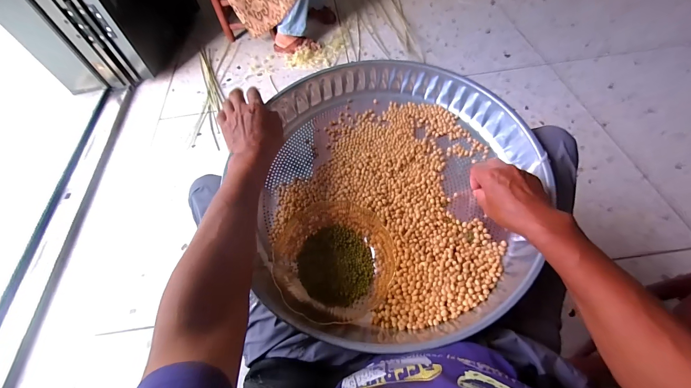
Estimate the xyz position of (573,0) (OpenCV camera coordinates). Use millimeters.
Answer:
(1175, -1001, 1512)

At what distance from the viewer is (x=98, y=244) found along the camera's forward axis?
42.95 inches

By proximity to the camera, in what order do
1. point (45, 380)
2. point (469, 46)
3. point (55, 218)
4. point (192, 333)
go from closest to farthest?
point (192, 333), point (45, 380), point (55, 218), point (469, 46)

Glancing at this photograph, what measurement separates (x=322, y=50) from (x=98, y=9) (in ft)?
3.09

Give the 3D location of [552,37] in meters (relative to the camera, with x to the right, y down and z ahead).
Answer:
(1.086, -0.821, 1.535)

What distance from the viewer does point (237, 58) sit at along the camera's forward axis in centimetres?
156.8

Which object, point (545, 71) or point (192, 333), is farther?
point (545, 71)

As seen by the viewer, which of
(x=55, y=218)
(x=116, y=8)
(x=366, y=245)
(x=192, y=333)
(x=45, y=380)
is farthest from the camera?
(x=116, y=8)

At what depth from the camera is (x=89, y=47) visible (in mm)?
1291

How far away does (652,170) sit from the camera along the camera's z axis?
1.01m

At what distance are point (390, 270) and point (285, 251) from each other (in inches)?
6.61

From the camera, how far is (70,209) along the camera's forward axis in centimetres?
110.2

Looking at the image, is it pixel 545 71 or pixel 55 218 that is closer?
pixel 55 218

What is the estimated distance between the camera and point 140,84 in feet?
4.78

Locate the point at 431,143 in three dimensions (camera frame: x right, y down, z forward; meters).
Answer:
(0.160, -0.094, 0.546)

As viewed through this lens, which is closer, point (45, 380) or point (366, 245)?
point (366, 245)

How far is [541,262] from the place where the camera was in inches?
14.61

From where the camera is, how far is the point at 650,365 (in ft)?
0.92

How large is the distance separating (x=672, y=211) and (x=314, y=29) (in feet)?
5.55

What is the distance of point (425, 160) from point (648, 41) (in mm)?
1872

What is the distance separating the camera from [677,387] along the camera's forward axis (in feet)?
0.86

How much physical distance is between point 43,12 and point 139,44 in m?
0.31

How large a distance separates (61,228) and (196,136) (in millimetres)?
587
